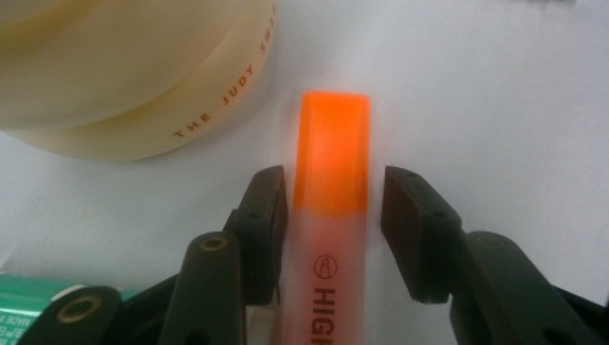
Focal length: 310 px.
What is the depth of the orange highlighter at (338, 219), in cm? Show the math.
Physical span ≈ 2.0 cm
Opposite edges: (293, 217), (366, 221)
Span in pixels = √((366 − 293)² + (221 − 217)²) = 73 px
Distance = focal length × physical span ÷ span in pixels = 310 × 2.0 ÷ 73 = 8.5 cm
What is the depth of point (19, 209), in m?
0.111
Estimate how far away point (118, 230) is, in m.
0.111
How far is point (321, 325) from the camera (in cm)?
8.0
